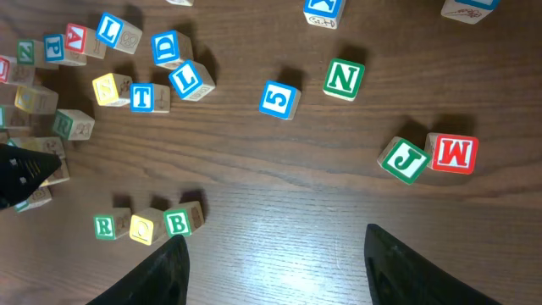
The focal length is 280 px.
### Sweeping sideways from the photo's centre, which direction gets you to the yellow-faced wooden cube near column 110, row 85 before you hit the edge, right or left?
left

### Would someone who claims the yellow cube near column 36, row 98 lies right of the image centre be mistaken?
yes

